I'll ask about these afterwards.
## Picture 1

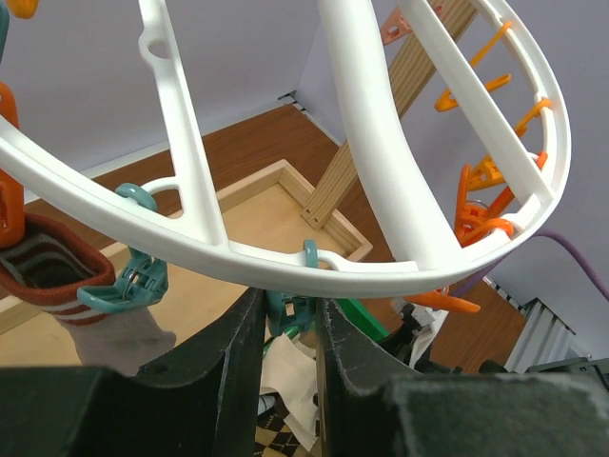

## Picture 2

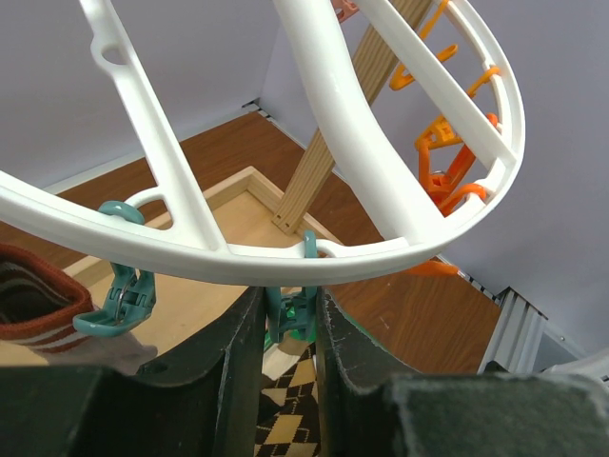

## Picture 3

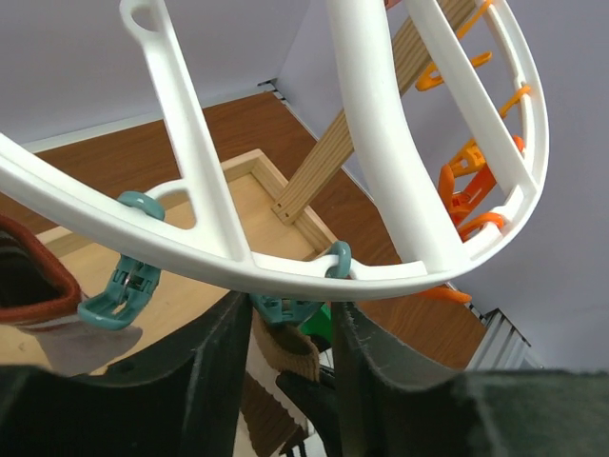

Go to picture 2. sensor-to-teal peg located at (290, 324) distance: 5.6 inches.
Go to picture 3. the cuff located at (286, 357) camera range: 6.4 inches.
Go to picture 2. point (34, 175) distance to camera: 22.6 inches.
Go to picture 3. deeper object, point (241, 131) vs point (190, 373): Point (241, 131).
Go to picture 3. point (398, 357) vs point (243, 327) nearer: Point (398, 357).
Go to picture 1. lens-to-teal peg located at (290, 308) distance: 5.5 inches.
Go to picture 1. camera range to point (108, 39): 19.8 inches.
